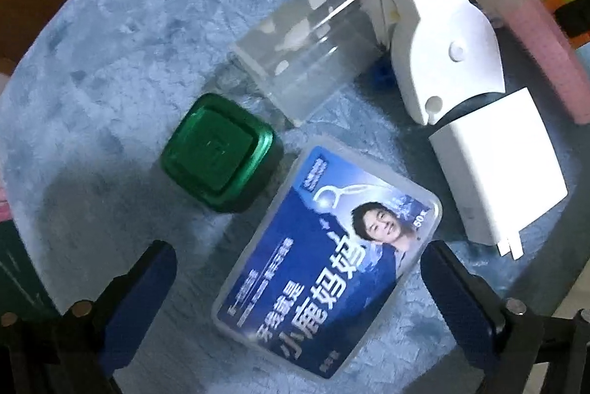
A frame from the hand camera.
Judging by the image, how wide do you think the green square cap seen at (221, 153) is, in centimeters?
Roughly 4 centimeters.
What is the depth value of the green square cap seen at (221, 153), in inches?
Roughly 4 inches.
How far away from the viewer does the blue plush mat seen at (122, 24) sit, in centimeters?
Roughly 17 centimeters.
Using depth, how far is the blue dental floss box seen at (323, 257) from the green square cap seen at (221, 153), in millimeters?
Roughly 51 millimeters.
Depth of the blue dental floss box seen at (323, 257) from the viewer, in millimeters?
Roughly 101 millimeters.
